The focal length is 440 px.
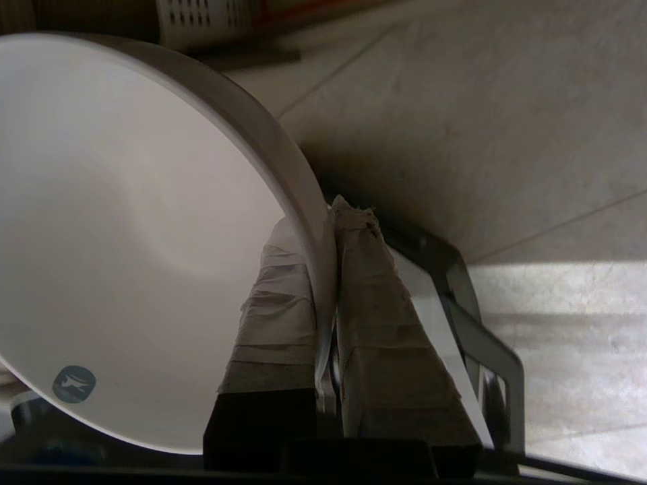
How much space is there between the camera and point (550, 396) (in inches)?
27.71

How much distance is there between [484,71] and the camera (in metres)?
0.558

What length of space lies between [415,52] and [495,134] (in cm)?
14.9

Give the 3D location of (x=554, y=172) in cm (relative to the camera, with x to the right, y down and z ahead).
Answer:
(29.2, -8.9, 57.7)

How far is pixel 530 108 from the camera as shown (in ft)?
1.830

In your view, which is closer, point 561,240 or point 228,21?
point 228,21

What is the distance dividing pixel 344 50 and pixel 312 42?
0.106 m

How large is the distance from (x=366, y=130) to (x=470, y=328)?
31.9 cm

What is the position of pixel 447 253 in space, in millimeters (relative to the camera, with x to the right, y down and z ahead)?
(144, 13, 521)

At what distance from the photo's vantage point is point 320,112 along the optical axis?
2.115 feet

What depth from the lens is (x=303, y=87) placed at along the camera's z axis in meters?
0.638

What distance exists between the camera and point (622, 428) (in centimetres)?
68.5

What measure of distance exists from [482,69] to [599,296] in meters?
0.345

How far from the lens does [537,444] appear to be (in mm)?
741

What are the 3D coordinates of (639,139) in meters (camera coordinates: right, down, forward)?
(0.367, -0.121, 0.533)

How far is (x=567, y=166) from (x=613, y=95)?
0.298ft

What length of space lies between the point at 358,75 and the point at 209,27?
0.228 meters

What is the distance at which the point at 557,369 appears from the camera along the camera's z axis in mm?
683

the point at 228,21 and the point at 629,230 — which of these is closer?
the point at 228,21

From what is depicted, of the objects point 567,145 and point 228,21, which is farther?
point 567,145

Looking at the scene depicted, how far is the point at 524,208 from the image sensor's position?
0.605 metres
